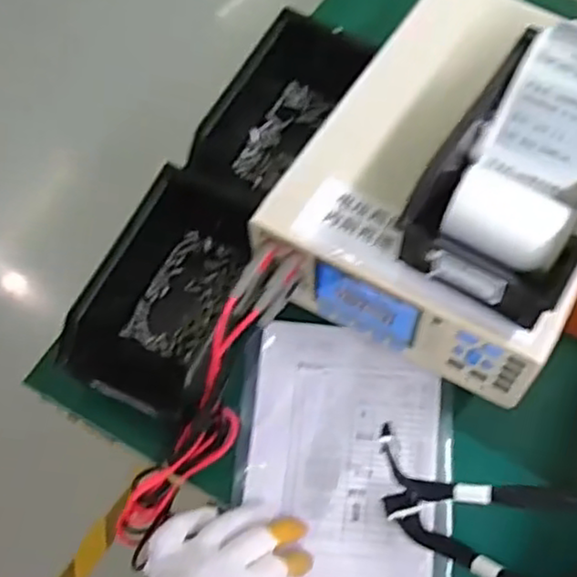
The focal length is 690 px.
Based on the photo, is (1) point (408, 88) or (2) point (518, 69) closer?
(2) point (518, 69)

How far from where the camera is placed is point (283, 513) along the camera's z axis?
495 mm

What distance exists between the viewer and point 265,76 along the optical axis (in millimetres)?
674

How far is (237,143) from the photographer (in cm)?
65.8

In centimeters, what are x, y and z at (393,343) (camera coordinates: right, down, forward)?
(7.7, 4.0, 48.8)

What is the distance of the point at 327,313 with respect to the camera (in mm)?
510

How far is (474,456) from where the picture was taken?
20.49 inches

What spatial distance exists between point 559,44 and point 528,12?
14.4cm

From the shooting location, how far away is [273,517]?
48.9 centimetres

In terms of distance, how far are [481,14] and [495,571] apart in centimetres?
42.8

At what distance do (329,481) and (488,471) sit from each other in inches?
5.00

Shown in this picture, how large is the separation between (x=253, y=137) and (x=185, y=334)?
0.646ft

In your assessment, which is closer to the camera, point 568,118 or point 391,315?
point 568,118

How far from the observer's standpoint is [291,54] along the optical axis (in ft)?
2.22

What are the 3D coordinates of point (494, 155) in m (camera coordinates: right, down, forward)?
(0.134, -0.084, 0.440)

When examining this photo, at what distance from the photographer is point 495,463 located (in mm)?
519

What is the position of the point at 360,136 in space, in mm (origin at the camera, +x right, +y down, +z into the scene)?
(54, -107, 503)

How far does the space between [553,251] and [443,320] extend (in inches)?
3.15

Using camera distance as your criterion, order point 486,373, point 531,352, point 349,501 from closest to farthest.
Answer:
point 531,352 < point 486,373 < point 349,501

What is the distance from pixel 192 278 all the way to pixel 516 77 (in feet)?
0.99

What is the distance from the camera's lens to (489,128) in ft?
1.45

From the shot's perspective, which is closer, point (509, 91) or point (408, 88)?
point (509, 91)

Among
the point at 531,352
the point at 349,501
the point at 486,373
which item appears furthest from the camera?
the point at 349,501
